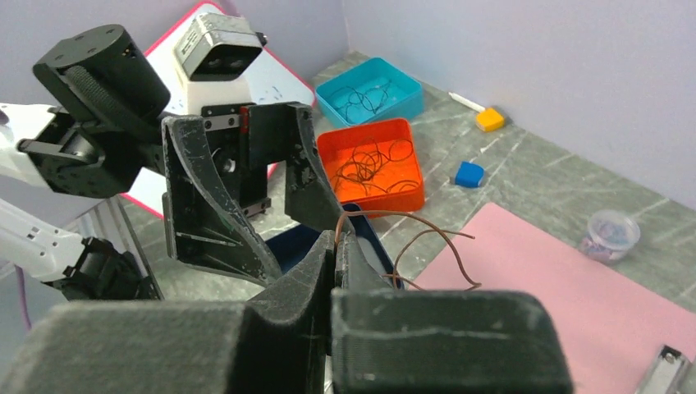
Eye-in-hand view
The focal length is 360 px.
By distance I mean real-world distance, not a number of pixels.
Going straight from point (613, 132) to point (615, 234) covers 18.0 centimeters.
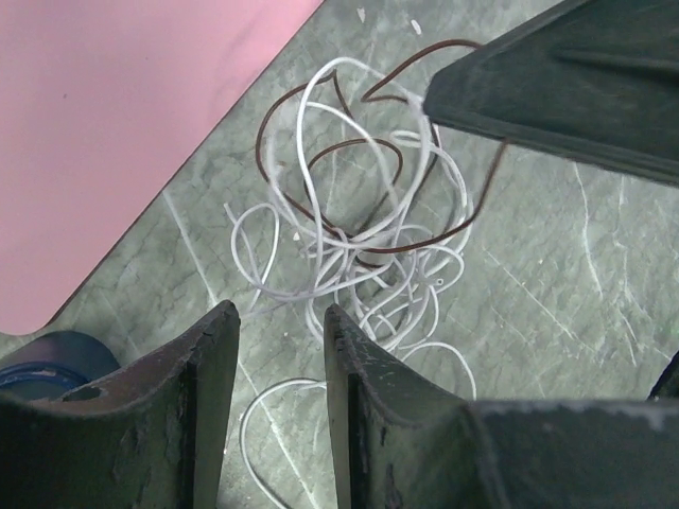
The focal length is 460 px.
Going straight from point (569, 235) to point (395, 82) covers 14.4 centimeters.
